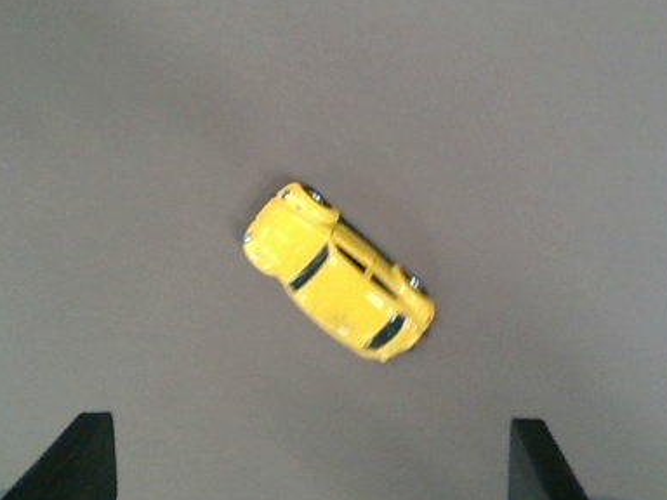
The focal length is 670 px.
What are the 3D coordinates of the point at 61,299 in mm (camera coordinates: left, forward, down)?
(155, 393, 27)

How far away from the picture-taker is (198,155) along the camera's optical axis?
14.01 inches

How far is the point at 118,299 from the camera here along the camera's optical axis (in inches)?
15.26

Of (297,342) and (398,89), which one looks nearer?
(398,89)

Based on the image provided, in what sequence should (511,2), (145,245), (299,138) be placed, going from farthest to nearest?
(145,245)
(299,138)
(511,2)

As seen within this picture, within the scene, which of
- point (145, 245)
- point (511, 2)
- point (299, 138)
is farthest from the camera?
point (145, 245)

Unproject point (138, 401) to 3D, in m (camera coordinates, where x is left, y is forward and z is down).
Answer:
(0.113, 0.405, 0.088)

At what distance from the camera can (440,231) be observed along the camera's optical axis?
1.145ft

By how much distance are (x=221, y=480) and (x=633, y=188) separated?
284mm

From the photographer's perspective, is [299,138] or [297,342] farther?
[297,342]

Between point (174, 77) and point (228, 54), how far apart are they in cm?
3.1

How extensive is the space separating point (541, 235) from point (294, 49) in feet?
0.516

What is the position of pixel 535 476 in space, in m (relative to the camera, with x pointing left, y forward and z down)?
(-0.038, 0.127, 0.042)

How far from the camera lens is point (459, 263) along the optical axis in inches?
13.86

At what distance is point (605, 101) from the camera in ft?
1.039

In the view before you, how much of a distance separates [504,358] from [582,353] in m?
0.041

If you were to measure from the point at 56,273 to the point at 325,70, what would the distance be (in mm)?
192

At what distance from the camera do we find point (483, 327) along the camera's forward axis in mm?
360

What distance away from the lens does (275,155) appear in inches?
13.78

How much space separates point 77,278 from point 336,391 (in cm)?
15.9

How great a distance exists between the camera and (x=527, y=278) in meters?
0.349

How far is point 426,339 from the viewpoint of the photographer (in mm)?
367
